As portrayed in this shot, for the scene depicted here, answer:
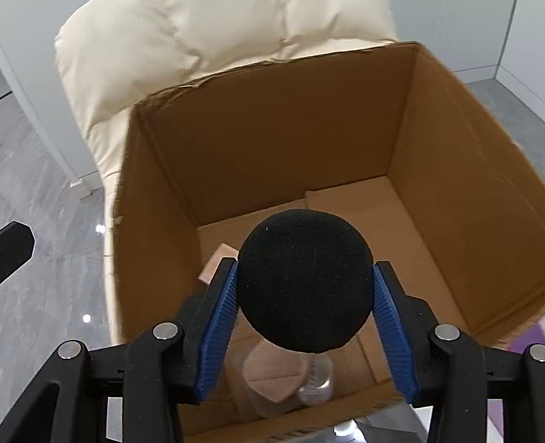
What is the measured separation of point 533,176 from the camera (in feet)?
0.626

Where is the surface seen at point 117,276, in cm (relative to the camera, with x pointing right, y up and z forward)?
(-9.1, -3.4, 17.8)

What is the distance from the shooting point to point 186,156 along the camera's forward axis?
1.113 ft

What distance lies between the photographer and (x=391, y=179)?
1.471 feet

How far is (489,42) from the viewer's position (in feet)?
3.477

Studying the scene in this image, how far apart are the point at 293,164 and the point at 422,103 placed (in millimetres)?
167

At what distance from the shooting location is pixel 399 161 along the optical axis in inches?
16.36

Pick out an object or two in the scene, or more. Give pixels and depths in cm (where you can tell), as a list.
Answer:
- black foam ball (304, 281): 11.9 cm
- open cardboard box (462, 188): 29.3 cm
- clear bottle (318, 380)

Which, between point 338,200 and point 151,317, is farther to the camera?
point 338,200

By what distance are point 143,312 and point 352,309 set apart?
0.478 ft

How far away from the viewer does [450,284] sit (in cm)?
35.8

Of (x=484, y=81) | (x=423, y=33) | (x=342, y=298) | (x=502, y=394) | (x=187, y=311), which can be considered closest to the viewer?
(x=502, y=394)

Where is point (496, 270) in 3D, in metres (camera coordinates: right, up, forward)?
(0.212, -0.053, 0.263)

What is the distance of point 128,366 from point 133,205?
19.0cm

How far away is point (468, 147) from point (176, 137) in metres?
0.284

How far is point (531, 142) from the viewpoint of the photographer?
99.0 centimetres

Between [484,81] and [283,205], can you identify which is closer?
[283,205]

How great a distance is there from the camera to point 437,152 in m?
0.319
